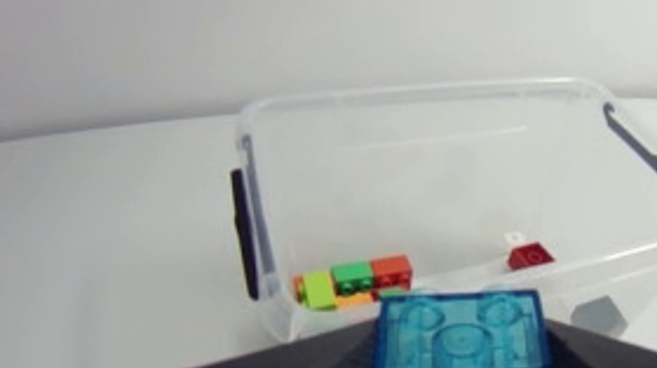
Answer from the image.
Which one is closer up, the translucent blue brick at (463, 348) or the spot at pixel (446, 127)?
The translucent blue brick at (463, 348) is nearer the lens.
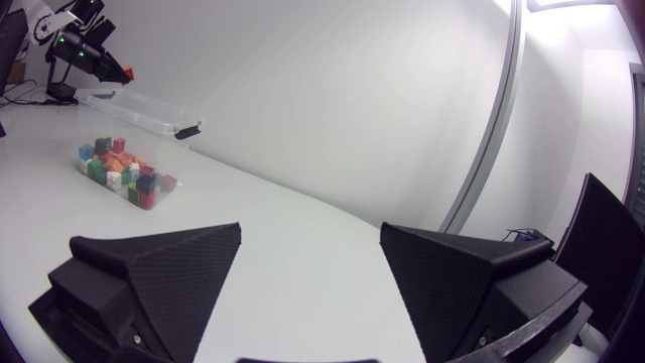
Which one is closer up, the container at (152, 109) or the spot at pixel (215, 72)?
The container at (152, 109) is nearer the lens.
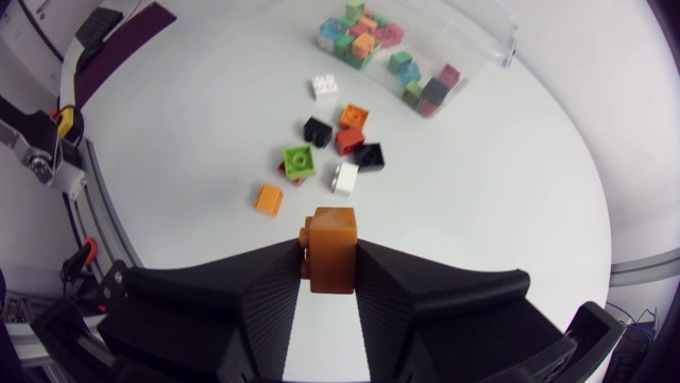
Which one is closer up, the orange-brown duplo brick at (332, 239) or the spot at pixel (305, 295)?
The orange-brown duplo brick at (332, 239) is nearer the lens.
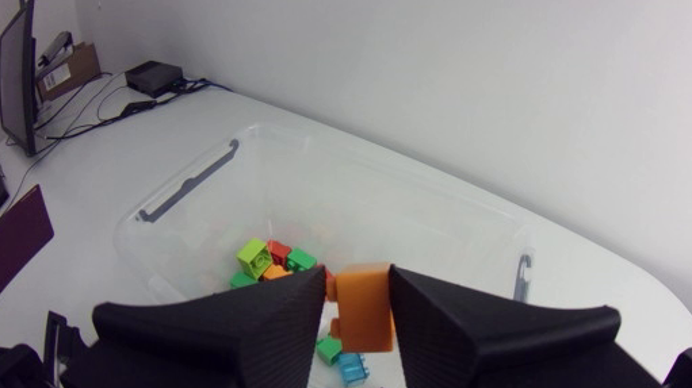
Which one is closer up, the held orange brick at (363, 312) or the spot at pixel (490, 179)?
The held orange brick at (363, 312) is nearer the lens.
